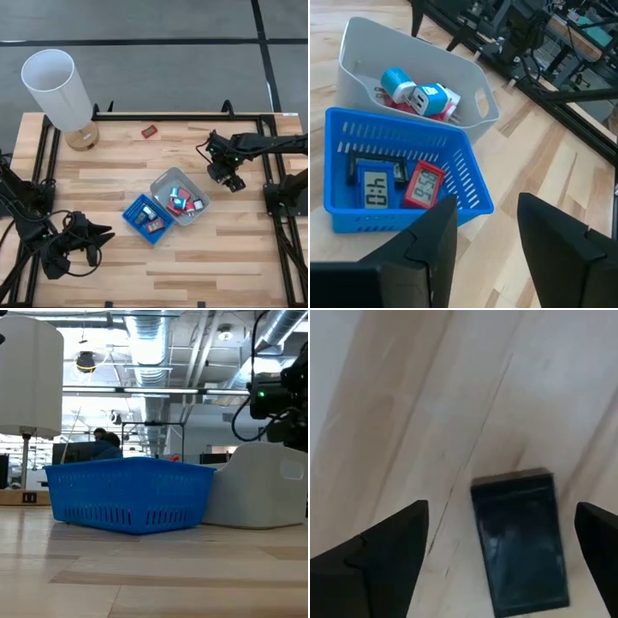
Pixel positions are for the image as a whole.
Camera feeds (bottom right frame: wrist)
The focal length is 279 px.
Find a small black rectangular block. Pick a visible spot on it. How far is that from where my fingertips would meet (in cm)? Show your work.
Where the fingertips would meet: pixel (504, 513), depth ≈ 10.9 cm
Small black rectangular block: pixel (519, 540), depth ≈ 11.8 cm
Ahead = object depth - fingertip depth = 11.8 - 10.9 = 0.9 cm
Right of the fingertips ≈ 0.7 cm
Down from the fingertips ≈ 1.3 cm
Distance = sqrt(ahead^2 + right^2 + down^2) = sqrt(0.9^2 + 0.7^2 + 1.3^2) = 1.7 cm
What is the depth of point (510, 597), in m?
0.122
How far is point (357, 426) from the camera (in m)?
0.125
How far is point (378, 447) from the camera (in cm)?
12.7
